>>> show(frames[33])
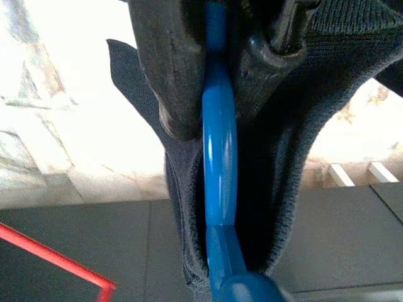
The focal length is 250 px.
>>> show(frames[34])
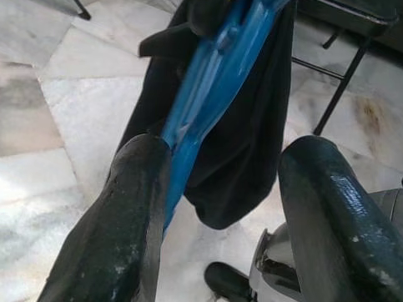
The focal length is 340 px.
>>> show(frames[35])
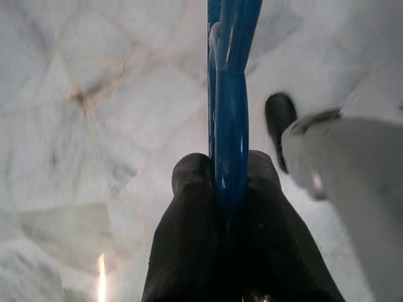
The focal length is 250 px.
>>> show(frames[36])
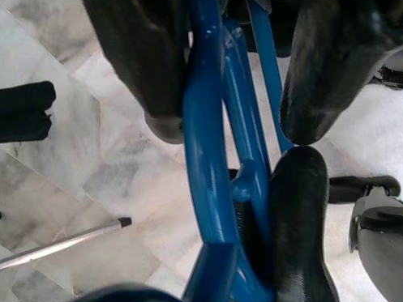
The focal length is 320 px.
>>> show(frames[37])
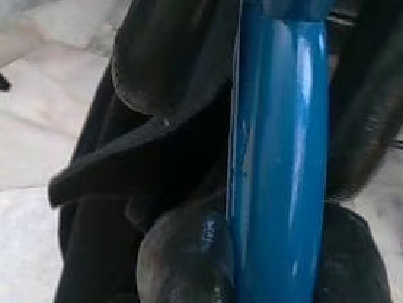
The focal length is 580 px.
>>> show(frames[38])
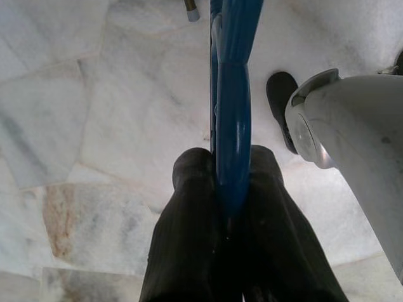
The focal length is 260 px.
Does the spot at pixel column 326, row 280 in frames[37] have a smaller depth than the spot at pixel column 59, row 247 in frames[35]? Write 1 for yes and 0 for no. 1
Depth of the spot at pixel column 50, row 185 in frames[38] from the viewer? Approximately 77 centimeters
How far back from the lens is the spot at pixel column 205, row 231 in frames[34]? Approximately 79 centimeters
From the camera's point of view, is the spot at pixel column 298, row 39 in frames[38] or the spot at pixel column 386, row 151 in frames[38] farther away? The spot at pixel column 298, row 39 in frames[38]
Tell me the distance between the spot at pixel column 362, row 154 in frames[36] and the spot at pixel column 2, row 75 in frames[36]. Approximately 97 centimeters
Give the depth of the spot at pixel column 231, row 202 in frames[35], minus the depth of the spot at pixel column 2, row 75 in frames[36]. -87 centimeters
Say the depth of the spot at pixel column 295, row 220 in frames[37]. Approximately 7 centimeters
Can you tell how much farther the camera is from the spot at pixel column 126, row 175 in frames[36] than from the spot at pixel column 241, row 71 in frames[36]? Approximately 80 centimeters
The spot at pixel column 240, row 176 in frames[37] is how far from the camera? Approximately 7 centimeters
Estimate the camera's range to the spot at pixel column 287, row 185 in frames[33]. Approximately 8 centimeters
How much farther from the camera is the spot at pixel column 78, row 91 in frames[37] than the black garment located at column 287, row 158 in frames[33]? 107 centimeters
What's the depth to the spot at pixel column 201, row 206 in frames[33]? Approximately 8 centimeters
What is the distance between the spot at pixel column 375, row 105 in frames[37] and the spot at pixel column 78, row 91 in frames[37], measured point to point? Approximately 110 centimeters
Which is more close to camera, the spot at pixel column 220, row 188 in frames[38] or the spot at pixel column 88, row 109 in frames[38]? The spot at pixel column 220, row 188 in frames[38]
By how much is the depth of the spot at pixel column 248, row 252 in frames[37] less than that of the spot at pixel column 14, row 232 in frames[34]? 63 centimeters
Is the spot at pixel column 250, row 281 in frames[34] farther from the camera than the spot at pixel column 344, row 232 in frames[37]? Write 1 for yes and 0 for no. 1
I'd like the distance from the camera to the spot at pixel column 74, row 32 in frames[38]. Approximately 62 centimeters
